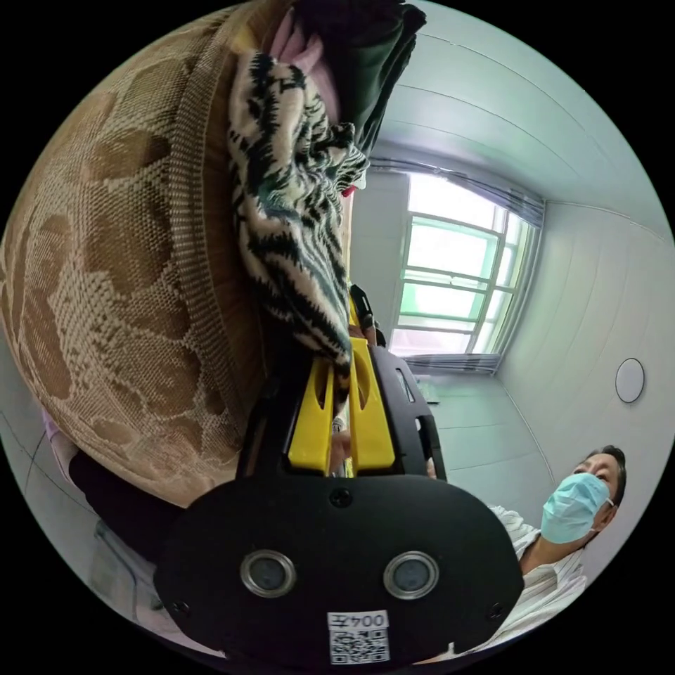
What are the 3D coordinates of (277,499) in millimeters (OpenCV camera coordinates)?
(-18, 44, 44)

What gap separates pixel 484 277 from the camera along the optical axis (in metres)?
2.47

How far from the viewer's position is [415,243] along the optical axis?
7.652ft

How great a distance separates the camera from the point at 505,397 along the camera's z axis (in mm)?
2748

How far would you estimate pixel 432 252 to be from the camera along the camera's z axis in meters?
2.37

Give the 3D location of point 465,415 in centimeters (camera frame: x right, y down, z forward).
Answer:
(185.3, 106.7, 253.5)

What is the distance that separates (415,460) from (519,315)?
3.86 metres

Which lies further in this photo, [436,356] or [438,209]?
[436,356]

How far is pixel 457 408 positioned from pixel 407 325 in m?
1.52

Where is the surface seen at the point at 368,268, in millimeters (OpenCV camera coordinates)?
(352, -997, 2527)

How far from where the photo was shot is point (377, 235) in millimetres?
2291

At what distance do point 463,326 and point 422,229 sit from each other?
1731mm

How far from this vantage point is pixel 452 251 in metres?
2.34

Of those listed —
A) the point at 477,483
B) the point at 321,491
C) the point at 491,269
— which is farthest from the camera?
the point at 491,269

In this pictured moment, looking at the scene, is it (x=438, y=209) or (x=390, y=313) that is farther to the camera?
(x=390, y=313)

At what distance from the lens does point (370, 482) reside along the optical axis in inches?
1.94

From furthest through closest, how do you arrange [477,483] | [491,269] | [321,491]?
[491,269] → [477,483] → [321,491]

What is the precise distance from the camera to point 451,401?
277.7 centimetres

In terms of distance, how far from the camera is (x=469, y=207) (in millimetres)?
1948

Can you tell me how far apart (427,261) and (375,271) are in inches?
29.55

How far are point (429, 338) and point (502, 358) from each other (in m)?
1.63

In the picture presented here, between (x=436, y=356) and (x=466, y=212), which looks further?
(x=436, y=356)

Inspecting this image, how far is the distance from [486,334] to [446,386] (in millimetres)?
1214
